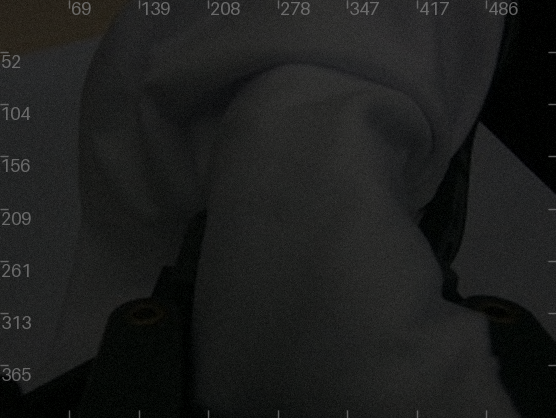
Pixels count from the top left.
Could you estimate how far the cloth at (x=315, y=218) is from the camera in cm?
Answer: Around 7.4 cm.
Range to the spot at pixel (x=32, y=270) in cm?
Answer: That's 26.5 cm.
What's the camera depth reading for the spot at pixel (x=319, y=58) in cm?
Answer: Estimated at 9.2 cm.
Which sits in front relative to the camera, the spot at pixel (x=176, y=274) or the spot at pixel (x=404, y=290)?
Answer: The spot at pixel (x=404, y=290) is nearer.
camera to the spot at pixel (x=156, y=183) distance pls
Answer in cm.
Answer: Maybe 12.2 cm.
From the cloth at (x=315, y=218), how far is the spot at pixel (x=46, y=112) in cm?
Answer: Estimated: 31.2 cm.
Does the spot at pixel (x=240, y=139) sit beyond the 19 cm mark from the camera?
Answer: no
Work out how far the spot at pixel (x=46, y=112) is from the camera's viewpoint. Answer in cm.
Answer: Somewhere near 32.1 cm.
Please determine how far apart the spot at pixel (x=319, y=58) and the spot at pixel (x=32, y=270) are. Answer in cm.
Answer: 24.4 cm
